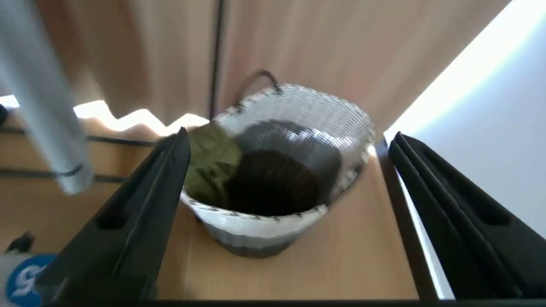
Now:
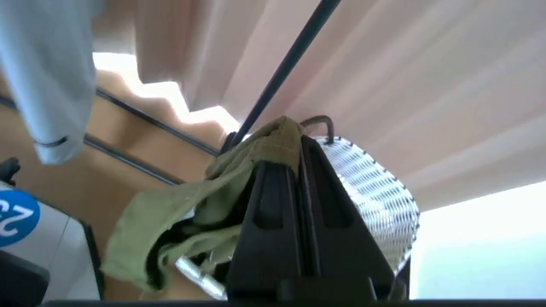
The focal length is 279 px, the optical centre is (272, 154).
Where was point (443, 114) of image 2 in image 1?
[357, 38]
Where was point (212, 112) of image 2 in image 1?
[184, 120]
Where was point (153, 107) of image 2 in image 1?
[134, 133]
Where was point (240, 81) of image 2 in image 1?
[194, 82]
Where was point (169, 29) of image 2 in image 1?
[121, 63]
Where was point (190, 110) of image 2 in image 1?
[166, 125]
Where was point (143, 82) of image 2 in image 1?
[118, 117]
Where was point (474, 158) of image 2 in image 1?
[400, 63]
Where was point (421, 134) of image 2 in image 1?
[351, 62]
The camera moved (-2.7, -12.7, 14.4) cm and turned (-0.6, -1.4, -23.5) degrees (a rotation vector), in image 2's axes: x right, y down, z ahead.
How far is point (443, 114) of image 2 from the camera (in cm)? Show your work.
Same point in image 1: (357, 38)
Lens distortion: small
With the camera's turn undone = (357, 38) rotated by (0.6, 1.4, 23.5) degrees = (405, 79)
Parallax in x = 405 - 443 = -38 px
Pixels from centre = 405 - 272 = 133 px
Depth = (focal length * move right - pixels from centre * move ahead) / parallax = (279 * (-2.7) - 133 * 14.4) / (-38) = (-753.3 - 1915.2) / (-38) = -2668.5 / (-38) = 70.2 cm
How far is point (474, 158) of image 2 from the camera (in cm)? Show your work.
Same point in image 1: (400, 63)
Lens distortion: small
With the camera's turn undone = (400, 63) rotated by (0.6, 1.4, 23.5) degrees = (435, 120)
Parallax in x = 435 - 474 = -39 px
Pixels from centre = 435 - 272 = 163 px
Depth = (focal length * move right - pixels from centre * move ahead) / parallax = (279 * (-2.7) - 163 * 14.4) / (-39) = (-753.3 - 2347.2) / (-39) = -3100.5 / (-39) = 79.5 cm
